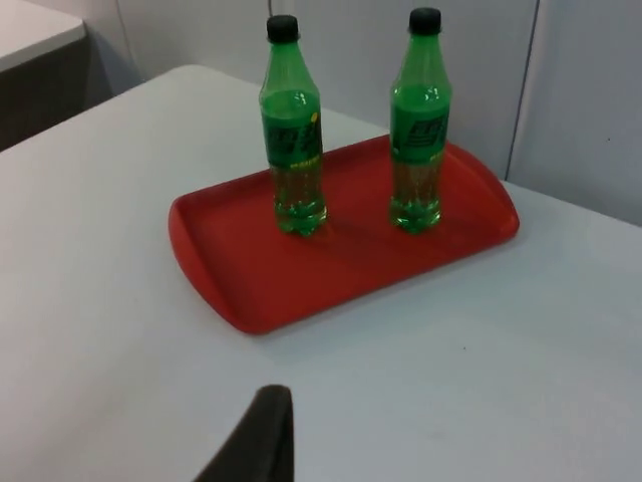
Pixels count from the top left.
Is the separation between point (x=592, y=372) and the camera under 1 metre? Yes
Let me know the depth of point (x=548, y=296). 0.621 metres
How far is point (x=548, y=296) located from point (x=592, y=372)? 0.096 metres
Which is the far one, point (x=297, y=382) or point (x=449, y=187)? Point (x=449, y=187)
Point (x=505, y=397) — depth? 0.532 metres
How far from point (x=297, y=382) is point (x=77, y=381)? 0.204 metres
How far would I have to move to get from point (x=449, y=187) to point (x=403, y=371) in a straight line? 0.291 metres
